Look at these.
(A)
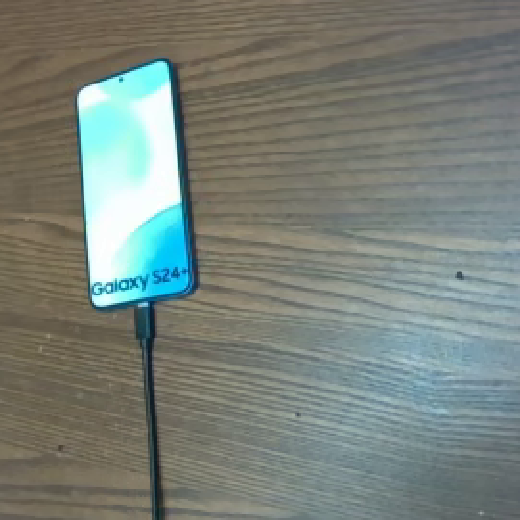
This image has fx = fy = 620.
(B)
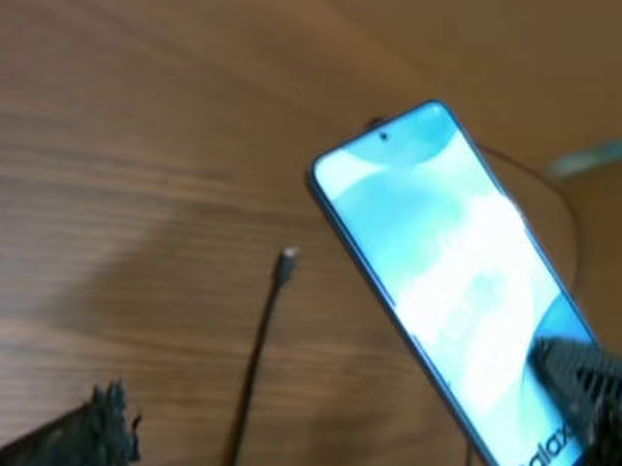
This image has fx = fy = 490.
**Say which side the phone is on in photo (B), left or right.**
Right.

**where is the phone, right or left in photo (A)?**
Left.

